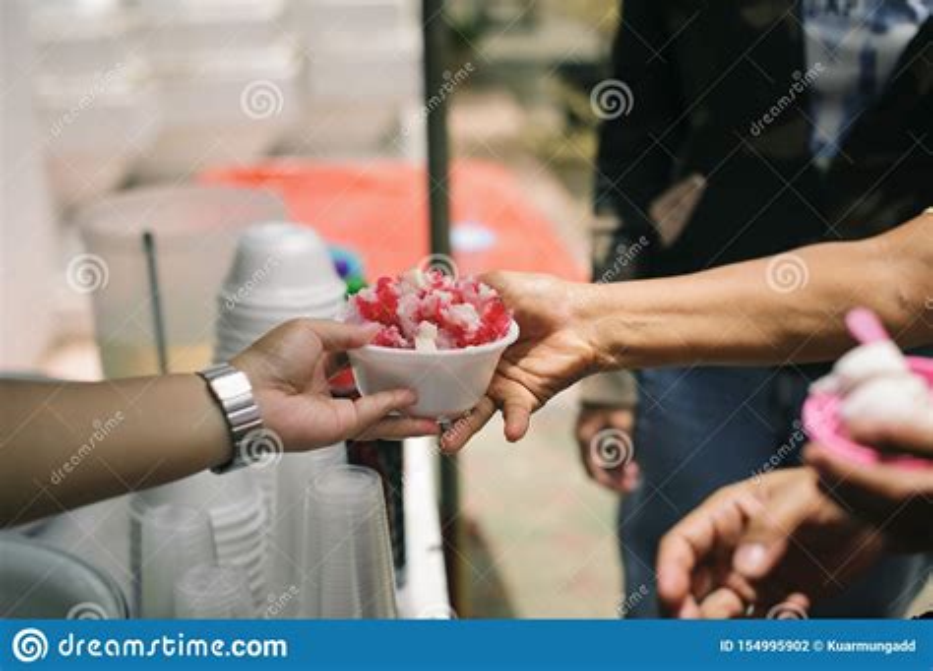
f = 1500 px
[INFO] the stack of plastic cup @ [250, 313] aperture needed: 10 cm
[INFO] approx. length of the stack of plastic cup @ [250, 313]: 29 cm
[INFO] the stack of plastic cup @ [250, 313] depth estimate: 111 cm
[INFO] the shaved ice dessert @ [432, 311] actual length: 11 cm
